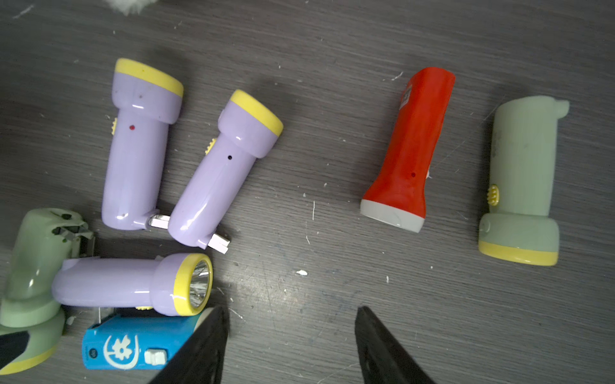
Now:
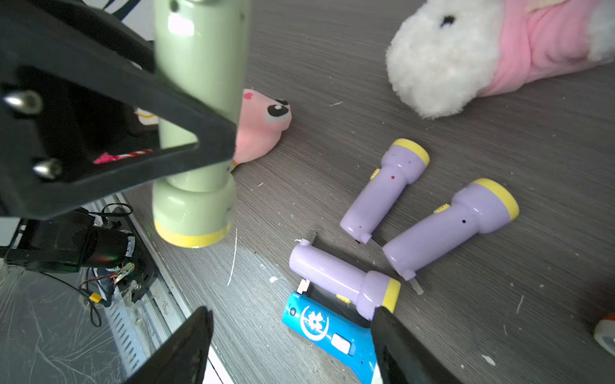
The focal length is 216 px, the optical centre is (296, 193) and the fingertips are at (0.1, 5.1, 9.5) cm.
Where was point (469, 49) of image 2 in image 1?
out of view
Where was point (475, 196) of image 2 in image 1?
[231, 120]
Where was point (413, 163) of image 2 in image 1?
[148, 95]
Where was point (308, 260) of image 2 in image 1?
[82, 285]
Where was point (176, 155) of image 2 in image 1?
out of view
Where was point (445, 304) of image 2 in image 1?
[257, 244]
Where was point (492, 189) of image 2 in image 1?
[245, 104]
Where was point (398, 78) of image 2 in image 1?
out of view
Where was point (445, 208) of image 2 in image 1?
[212, 145]
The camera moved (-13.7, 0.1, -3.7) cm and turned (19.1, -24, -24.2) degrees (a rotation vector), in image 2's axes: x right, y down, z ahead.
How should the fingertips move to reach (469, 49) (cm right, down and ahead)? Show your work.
Same point in image 1: out of view, so can't triangulate
Depth by eye ≈ 20.0 cm
Right of the camera ≈ 16.2 cm
Down from the camera ≈ -12.6 cm
From the fingertips = (right, down, depth) - fingertips = (16.2, -12.6, 20.0) - (0.1, 5.1, 9.5) = (16.1, -17.7, 10.5) cm
Between the fingers? no
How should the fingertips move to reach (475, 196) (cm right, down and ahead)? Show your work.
Same point in image 1: (231, 120)
Lens distortion: small
Corrected for the turn = (231, 120) rotated by (-19.1, 24, 24.2) degrees = (341, 194)
Disparity in x = 341 - 475 = -134 px
Pixels from centre = 341 - 296 = 45 px
Depth = (focal length · move right - pixels from centre · move ahead) / disparity = (216 · (-13.7) - 45 · (-3.7)) / (-134) = (-2959.2 - (-166.5)) / (-134) = -2792.7 / (-134) = 20.8 cm
Right of the camera ≈ 17.4 cm
Down from the camera ≈ 0.2 cm
From the fingertips = (right, down, depth) - fingertips = (17.4, 0.2, 20.8) - (0.1, 5.1, 9.5) = (17.3, -4.9, 11.3) cm
Between the fingers? no
